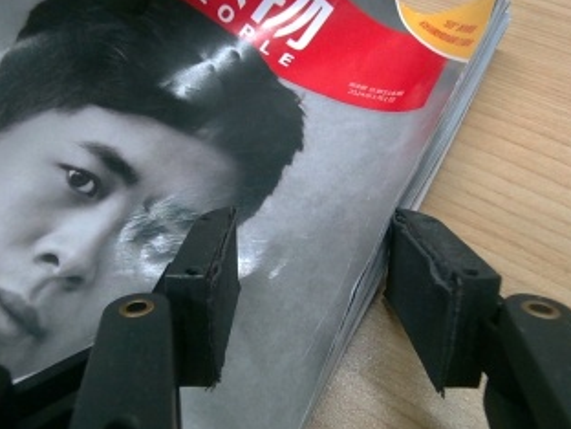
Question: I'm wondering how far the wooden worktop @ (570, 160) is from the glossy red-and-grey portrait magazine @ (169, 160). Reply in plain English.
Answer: My estimate is 13.1 cm.

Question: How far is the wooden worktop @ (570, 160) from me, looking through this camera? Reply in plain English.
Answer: Approximately 13.3 cm.

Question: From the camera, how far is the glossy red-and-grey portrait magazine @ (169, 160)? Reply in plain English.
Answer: 12.4 cm or so.

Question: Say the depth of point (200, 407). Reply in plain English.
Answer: Its depth is about 7.9 cm.

